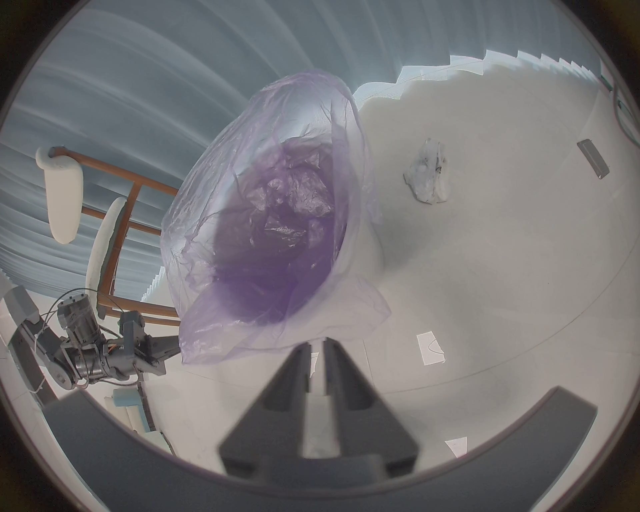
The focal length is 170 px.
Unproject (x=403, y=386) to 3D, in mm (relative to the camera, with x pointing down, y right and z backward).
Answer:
(243, 158, -257)

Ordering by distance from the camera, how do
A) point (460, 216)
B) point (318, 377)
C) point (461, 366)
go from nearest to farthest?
1. point (461, 366)
2. point (460, 216)
3. point (318, 377)

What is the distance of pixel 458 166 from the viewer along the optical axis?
0.285 metres

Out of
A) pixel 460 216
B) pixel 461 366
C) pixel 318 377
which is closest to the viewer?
pixel 461 366

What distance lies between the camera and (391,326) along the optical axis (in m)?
0.299

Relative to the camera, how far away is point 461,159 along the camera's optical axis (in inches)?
11.13

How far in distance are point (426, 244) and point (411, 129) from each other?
31.7 cm

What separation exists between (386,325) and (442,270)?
0.147 metres

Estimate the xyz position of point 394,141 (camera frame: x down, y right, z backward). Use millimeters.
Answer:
(-297, 194, -374)

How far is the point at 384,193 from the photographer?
363mm

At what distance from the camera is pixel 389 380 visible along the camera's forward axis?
0.273 meters

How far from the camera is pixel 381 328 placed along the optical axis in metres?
0.308

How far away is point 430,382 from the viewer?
23.5 cm

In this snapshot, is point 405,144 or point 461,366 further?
point 405,144

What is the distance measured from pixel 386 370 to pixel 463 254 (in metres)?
0.260

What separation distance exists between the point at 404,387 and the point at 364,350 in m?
0.109

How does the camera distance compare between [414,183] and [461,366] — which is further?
[414,183]

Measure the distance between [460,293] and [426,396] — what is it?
202mm

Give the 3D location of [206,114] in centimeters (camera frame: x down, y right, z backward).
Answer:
(-44.7, -35.7, -38.5)

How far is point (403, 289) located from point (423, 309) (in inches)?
2.04

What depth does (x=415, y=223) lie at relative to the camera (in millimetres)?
317

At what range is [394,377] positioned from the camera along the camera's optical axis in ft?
0.887

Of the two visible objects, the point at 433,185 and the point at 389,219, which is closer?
the point at 433,185
